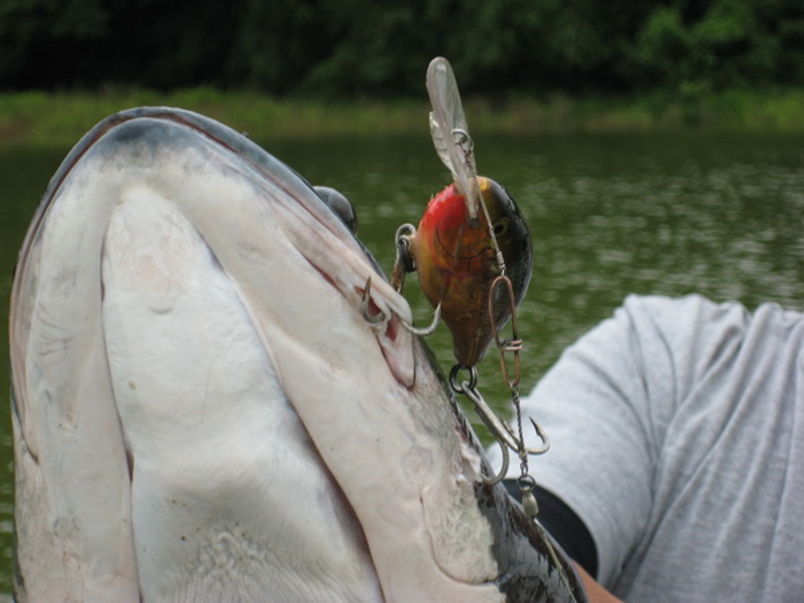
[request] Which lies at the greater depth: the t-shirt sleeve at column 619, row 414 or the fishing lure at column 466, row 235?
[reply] The t-shirt sleeve
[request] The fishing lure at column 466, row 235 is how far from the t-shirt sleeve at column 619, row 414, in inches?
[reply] Around 15.6 inches
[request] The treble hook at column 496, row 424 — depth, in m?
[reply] Around 0.549 metres
